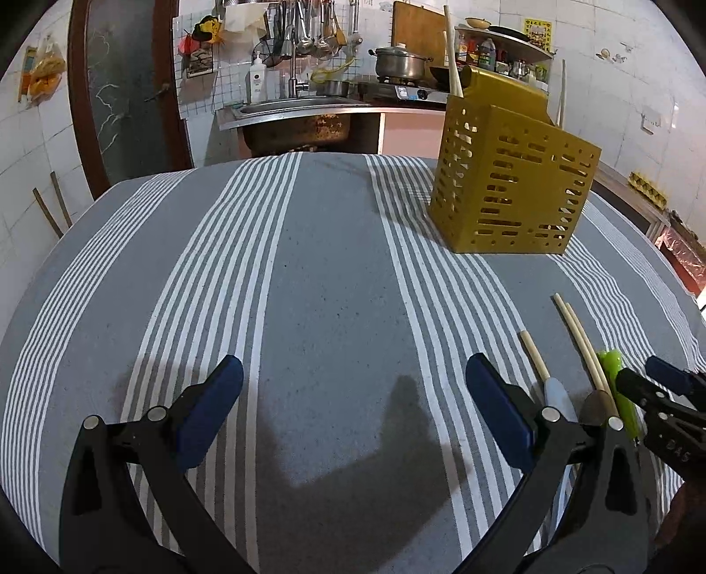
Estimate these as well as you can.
[request] Does the point at (207, 394) or the point at (477, 234) sit farther from the camera?
[reply] the point at (477, 234)
[request] Does the point at (553, 321) or the point at (289, 169) sit farther from the camera?
[reply] the point at (289, 169)
[request] Does the point at (401, 96) or the point at (541, 260) sit farther from the camera?
[reply] the point at (401, 96)
[request] Depth reading at the point at (411, 462)?
[reply] ~107 mm
[request] How far off is the point at (401, 96) from the point at (553, 321)?
[reply] ~1128 mm
